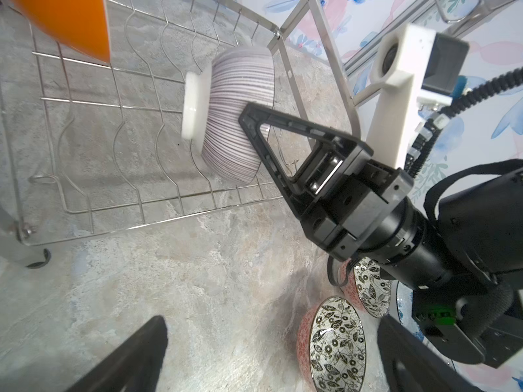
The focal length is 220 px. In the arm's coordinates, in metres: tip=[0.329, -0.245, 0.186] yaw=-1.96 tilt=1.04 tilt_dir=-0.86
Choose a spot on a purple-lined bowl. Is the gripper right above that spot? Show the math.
Purple-lined bowl: at (234, 112)
Spot straight below the gripper: (166, 314)
Gap right in the image ≈ -0.015 m, ignoring height (the point only appears right of the landing spot because of the viewpoint)
Gap up in the image ≈ 0.124 m
Image right, in the arm's axes = (cos(yaw), sin(yaw)) = (cos(-1.96), sin(-1.96)) = (-0.379, -0.925)
Image up, in the arm's axes = (-sin(yaw), cos(yaw)) = (0.925, -0.379)
Move = gap right * image right + gap up * image up = -0.015 * (-0.379, -0.925) + 0.124 * (0.925, -0.379) = (0.120, -0.033) m
Target = tip + move = (0.329, -0.245) + (0.120, -0.033) = (0.449, -0.278) m
Distance to move = sqrt(0.120^2 + (-0.033)^2) = 0.124 m
Lined up (within 0.02 m)? 0.124 >= 0.02, so no
